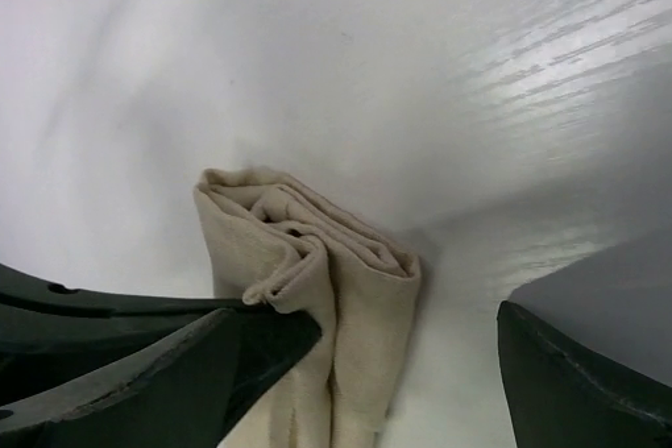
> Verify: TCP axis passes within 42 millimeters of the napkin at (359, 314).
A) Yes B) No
A
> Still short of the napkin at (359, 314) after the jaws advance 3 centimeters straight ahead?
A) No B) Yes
A
